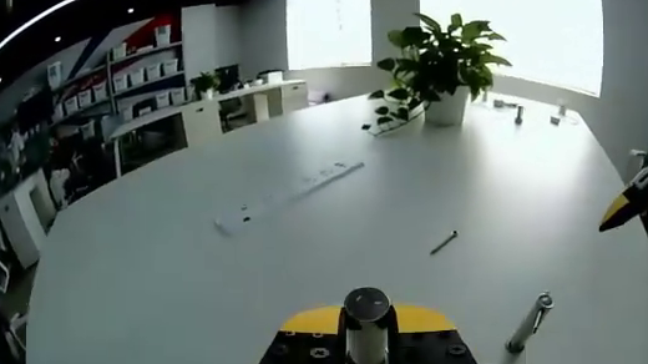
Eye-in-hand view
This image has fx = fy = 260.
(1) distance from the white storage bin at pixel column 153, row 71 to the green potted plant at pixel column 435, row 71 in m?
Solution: 5.028m
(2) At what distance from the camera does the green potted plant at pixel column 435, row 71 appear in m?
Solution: 0.678m
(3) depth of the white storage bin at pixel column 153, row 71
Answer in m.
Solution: 3.234m
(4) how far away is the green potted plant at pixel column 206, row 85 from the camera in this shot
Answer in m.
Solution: 2.518m
